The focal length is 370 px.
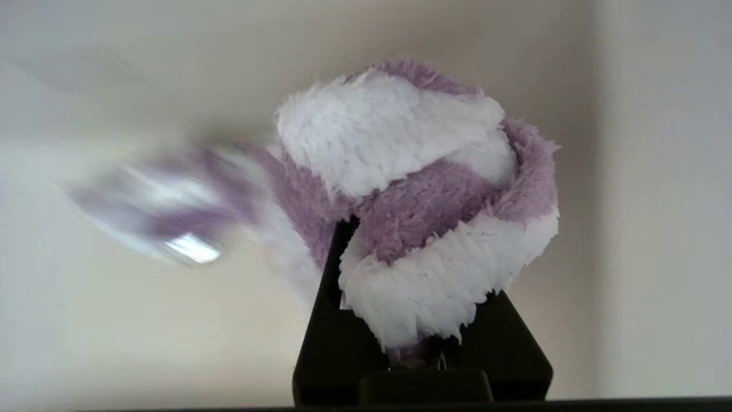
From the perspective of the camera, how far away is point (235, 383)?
1.103ft

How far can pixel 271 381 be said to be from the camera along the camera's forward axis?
0.326 metres

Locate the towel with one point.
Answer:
(412,143)
